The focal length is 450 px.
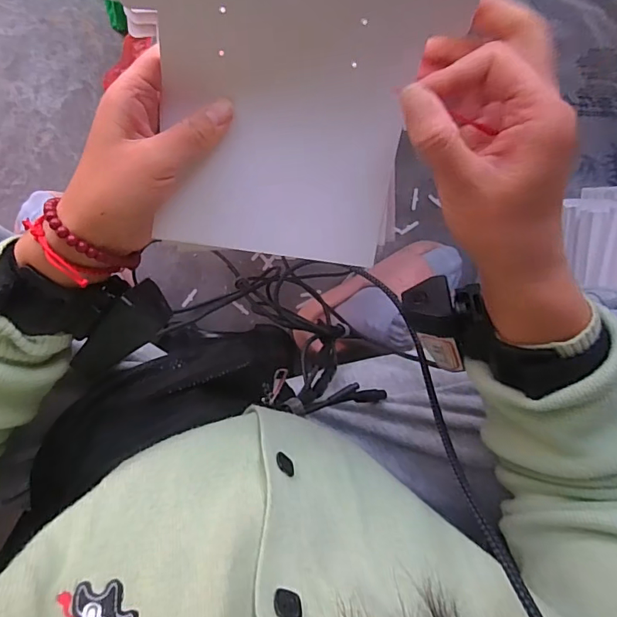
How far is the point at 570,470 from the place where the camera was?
0.302 metres

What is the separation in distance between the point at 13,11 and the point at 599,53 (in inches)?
34.16

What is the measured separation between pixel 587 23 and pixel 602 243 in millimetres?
378

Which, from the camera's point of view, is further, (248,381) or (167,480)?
(248,381)

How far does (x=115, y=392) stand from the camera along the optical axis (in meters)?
0.358

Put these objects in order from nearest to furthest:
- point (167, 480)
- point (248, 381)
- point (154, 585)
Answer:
point (154, 585) < point (167, 480) < point (248, 381)

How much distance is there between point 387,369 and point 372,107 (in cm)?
28.8

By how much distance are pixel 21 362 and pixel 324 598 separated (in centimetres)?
19.6

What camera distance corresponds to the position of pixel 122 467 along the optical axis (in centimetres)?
25.0

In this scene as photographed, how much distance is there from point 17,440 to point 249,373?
0.199 meters

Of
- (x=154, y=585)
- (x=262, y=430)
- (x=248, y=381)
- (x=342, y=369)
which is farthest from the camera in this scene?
(x=342, y=369)

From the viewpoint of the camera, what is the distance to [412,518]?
30.1 centimetres

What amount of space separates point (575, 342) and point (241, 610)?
20.5cm

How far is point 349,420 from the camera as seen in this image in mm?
441

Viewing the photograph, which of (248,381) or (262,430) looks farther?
(248,381)

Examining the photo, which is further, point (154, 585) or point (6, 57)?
point (6, 57)

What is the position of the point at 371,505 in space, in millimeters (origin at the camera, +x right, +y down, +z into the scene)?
(32, 111, 294)

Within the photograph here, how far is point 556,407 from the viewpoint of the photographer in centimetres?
27.6

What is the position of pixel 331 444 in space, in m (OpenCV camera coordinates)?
(0.010, 0.084, 0.315)

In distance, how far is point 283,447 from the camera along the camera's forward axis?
290 mm

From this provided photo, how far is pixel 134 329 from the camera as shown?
0.262 m

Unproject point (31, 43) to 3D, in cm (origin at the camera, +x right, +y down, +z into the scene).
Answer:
(-38.8, -37.1, 53.8)

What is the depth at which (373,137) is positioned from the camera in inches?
9.45
